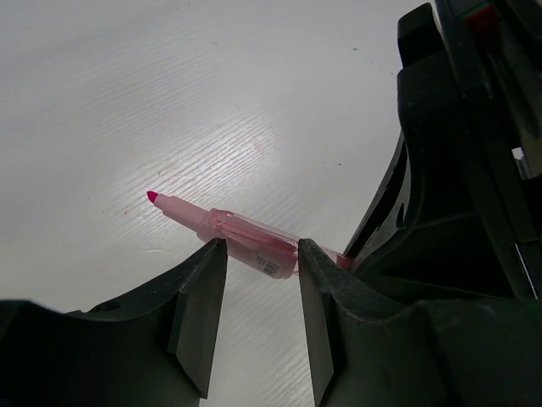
Can you tell if pixel x=201, y=35 is closer to the camera than pixel x=81, y=275? (yes/no)
=> No
What's the depth of pixel x=189, y=274 in this frame?
=> 100 millimeters
For pixel x=96, y=36 and pixel x=311, y=255, which is farther from the camera?
=> Pixel x=96, y=36
what is distance between pixel x=201, y=35 and pixel x=81, y=275
=> 216 millimeters
What's the camera depth reading for pixel x=80, y=174?
=> 228 millimeters
